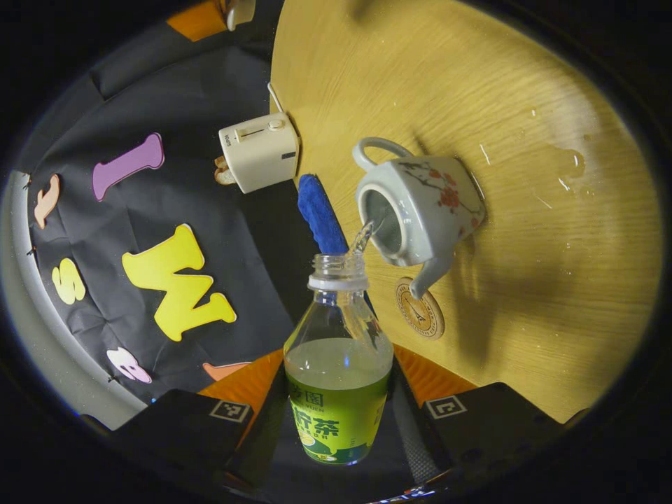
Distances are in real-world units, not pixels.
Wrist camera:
> I want to know how far pixel <337, 336> is from pixel <169, 173>.
64.3 centimetres
> Pixel <337, 336> nearer to the lens than pixel <170, 379>? Reply YES or NO.
YES
> Can you estimate how far pixel <349, 108> is from pixel <201, 333>?
65.5 centimetres
> Please identify which of pixel <349, 108> and pixel <169, 173> is nearest the camera.
Pixel <349, 108>
> distance from camera to pixel <266, 380>?
8.7 centimetres
> What is the depth value of pixel <347, 397>?
8.2 centimetres
> Find the real distance, not the image one, between pixel <266, 380> and pixel <347, 397>.
4.0 centimetres
> distance from camera to pixel <201, 333>?
49.5 centimetres
